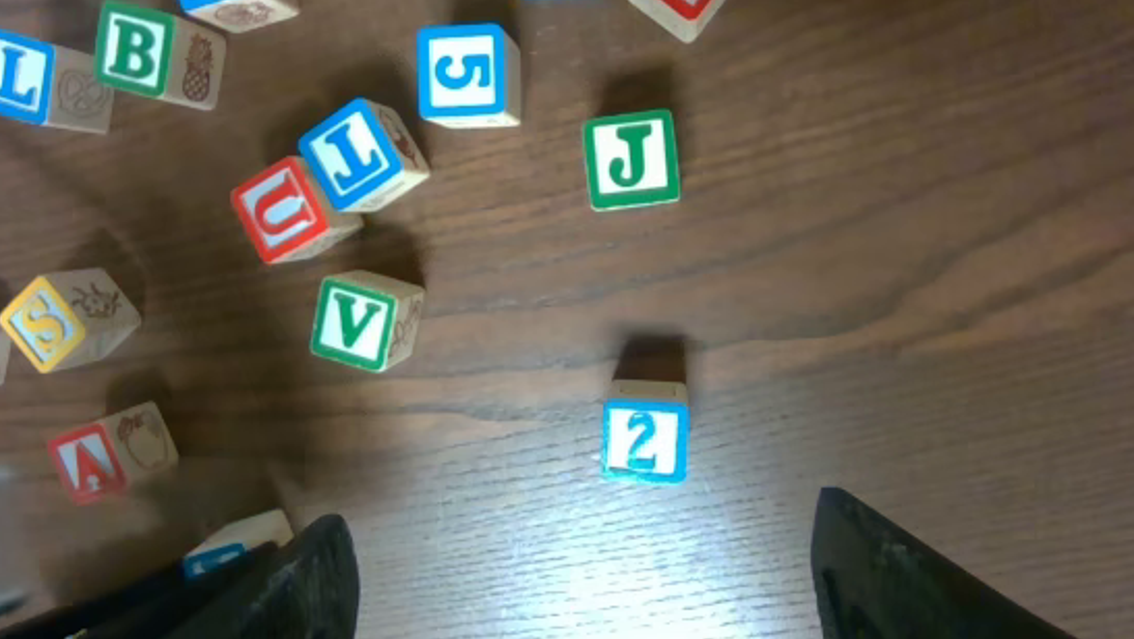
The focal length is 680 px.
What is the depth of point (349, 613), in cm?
9.3
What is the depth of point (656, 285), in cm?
25.8
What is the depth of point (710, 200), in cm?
25.1
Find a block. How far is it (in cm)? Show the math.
Pixel: (69, 318)
Edges: (35, 279), (103, 357)
Size in pixels = sqrt((103 - 35)^2 + (357 - 279)^2) = 103 px
Actual size: about 4.1 cm
Distance from the camera = focal length * actual size / size in pixels = 680 * 4.1 / 103 = 27.1 cm
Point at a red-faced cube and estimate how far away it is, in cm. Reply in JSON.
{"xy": [295, 225], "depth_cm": 24.3}
